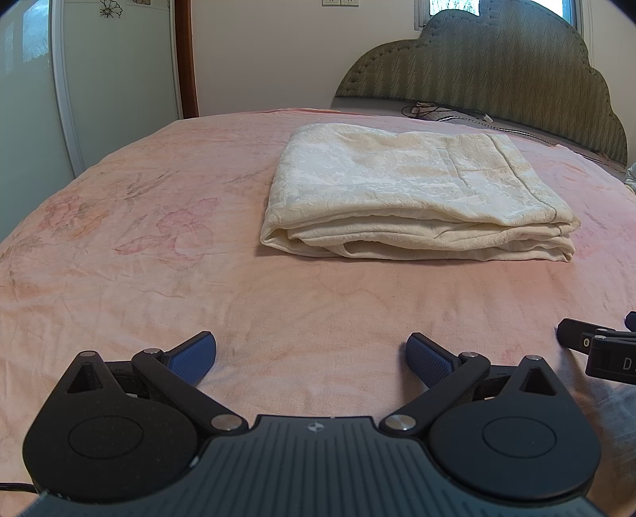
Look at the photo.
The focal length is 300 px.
Prompt: Tell me whether the point at (499, 149) is closer to the camera than the point at (286, 183). True or false?
Response: false

Prompt: Give the depth of the point at (271, 271) relative to the camera.
Response: 0.192 m

Prompt: Compared with the point at (93, 242), is the point at (117, 344) closer to the camera? True or false?
Response: true

Prompt: Estimate, in the real 3D scene, the distance from the point at (445, 394) to the point at (117, 344).
Response: 0.170 m

Prompt: Distance of the point at (118, 389) from the lens?
Response: 0.066 m

Prompt: What distance separates the point at (445, 394) from the camera?
Response: 0.073 m

Prompt: If you measured straight from the point at (499, 149) to the point at (93, 242) with a ruler, what would you get?
Response: 0.434 m

Prompt: Between the point at (286, 183) and the point at (271, 271), what's the distance?
Response: 0.071 m

